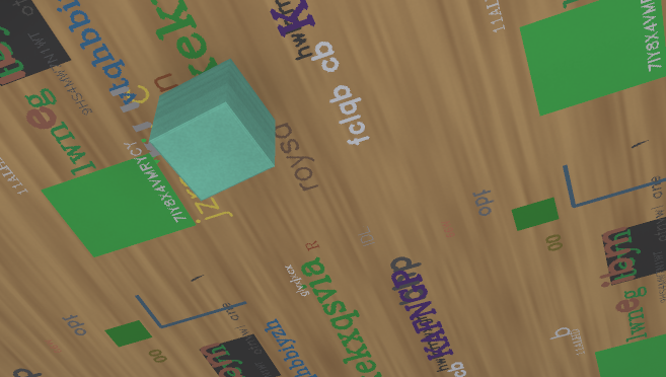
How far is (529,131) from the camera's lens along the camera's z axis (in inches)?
9.06

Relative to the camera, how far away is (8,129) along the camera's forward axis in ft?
0.720

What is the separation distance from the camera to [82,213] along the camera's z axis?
0.791 ft

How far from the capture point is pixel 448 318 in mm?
283

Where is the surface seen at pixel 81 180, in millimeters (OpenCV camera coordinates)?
(-78, -2, 233)

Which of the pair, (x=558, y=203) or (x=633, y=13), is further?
(x=558, y=203)

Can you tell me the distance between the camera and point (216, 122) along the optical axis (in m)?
0.193

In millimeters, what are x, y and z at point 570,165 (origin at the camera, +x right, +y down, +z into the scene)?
(75, -7, 240)

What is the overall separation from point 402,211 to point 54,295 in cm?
12.5

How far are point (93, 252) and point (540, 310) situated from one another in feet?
0.532

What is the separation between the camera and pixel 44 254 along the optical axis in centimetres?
25.2

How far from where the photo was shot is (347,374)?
0.301 metres

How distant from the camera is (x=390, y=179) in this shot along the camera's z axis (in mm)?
239

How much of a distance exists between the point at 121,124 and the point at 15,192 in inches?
1.73

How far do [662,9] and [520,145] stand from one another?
0.181 ft

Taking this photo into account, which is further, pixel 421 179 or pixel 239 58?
pixel 421 179
